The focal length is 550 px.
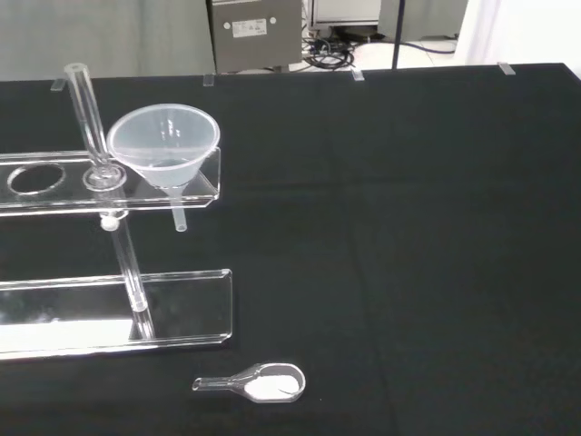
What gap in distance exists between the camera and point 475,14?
1645mm

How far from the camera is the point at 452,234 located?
2.327 ft

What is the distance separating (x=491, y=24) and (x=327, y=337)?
4.296 feet

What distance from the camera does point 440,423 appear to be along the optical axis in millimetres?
518

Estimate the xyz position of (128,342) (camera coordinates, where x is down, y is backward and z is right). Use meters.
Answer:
(0.128, -0.577, -0.170)

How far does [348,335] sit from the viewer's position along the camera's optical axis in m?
0.589

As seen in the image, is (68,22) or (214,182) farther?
(68,22)

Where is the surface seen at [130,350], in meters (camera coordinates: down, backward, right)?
(0.134, -0.571, -0.167)

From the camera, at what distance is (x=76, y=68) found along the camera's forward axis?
42.4 cm

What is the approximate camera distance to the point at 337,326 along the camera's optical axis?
0.597m

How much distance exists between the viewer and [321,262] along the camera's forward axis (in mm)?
668

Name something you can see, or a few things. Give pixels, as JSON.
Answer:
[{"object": "transparent funnel stand", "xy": [203, 187]}]

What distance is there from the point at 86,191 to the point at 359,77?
0.665 meters

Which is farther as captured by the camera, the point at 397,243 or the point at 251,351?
the point at 397,243

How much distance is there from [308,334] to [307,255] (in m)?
0.118

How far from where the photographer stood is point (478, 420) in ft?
1.710

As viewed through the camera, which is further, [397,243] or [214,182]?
[397,243]

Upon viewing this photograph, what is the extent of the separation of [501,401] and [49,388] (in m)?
0.434
